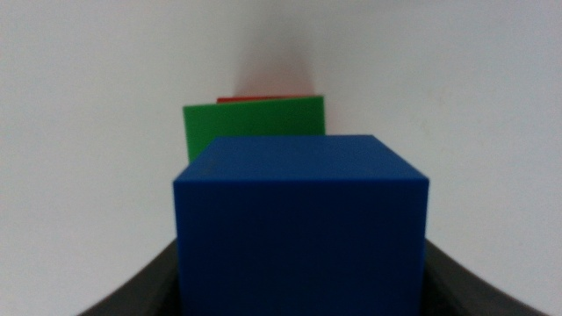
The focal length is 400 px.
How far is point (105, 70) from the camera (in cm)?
22.2
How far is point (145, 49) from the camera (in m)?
0.221
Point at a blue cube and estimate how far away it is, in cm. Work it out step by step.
Pixel: (301, 206)
Opposite edges: (176, 225), (424, 225)
Size in pixels = 424 − 176 = 248 px
Physical size ≈ 5.5 cm
Depth = focal length × physical size / size in pixels = 400 × 5.5 / 248 = 8.9 cm
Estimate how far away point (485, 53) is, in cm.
22.6
